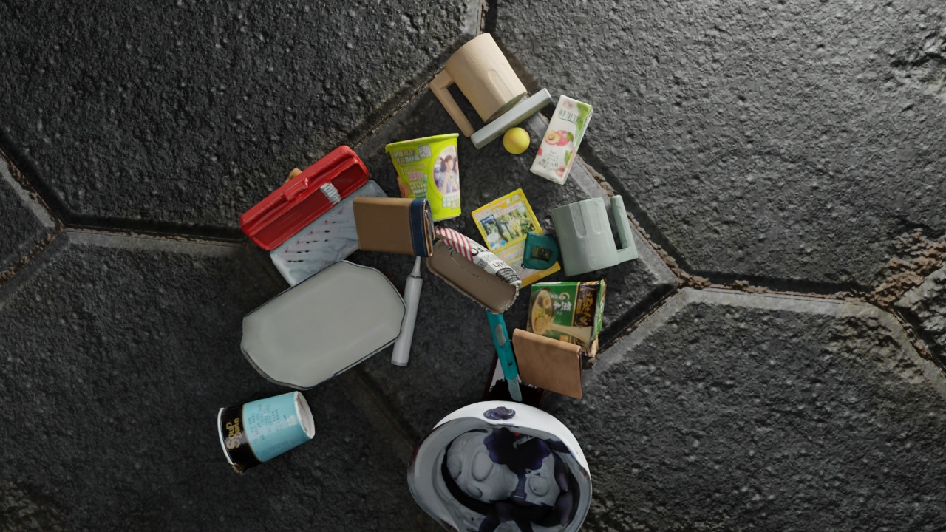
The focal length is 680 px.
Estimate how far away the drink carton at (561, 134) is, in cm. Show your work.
Opposite edges: (578, 100), (546, 179)
Actual size across the view: about 12.9 cm
Size in the image = sqrt((578 - 546)^2 + (179 - 100)^2) = 85 px
Distance from the camera = focal length * actual size / size in the image = 680 * 12.9 / 85 = 103.2 cm
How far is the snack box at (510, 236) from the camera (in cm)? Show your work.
Opposite edges: (494, 199), (535, 282)
Actual size across the view: about 14.2 cm
Size in the image = sqrt((535 - 494)^2 + (282 - 199)^2) = 93 px
Distance from the camera = focal length * actual size / size in the image = 680 * 14.2 / 93 = 103.8 cm
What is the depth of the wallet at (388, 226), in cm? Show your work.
Opposite edges: (356, 226), (433, 226)
Actual size across the view: about 11.3 cm
Size in the image = 433 - 356 = 77 px
Distance from the camera = focal length * actual size / size in the image = 680 * 11.3 / 77 = 99.8 cm
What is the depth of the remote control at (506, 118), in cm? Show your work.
Opposite edges: (472, 143), (549, 92)
Actual size across the view: about 13.9 cm
Size in the image = sqrt((549 - 472)^2 + (143 - 92)^2) = 92 px
Distance from the camera = focal length * actual size / size in the image = 680 * 13.9 / 92 = 102.7 cm
